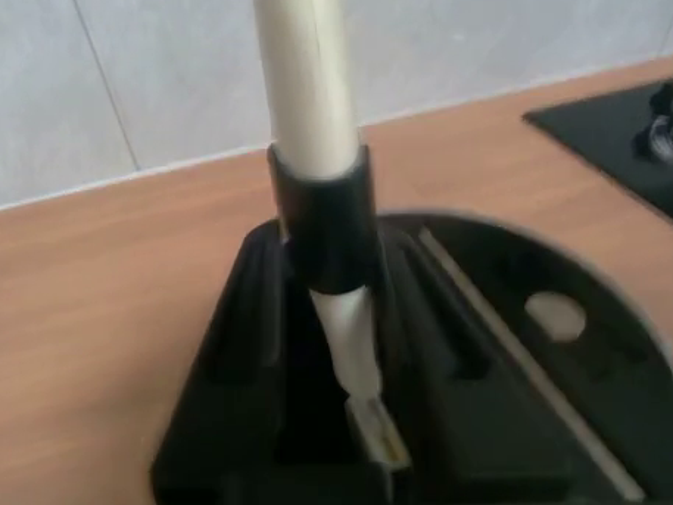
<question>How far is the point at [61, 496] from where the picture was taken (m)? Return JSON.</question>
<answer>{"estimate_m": 0.296}</answer>
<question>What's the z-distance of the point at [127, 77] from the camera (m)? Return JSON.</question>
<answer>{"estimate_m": 0.560}</answer>
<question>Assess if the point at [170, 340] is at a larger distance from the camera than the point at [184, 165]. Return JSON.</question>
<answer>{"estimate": false}</answer>
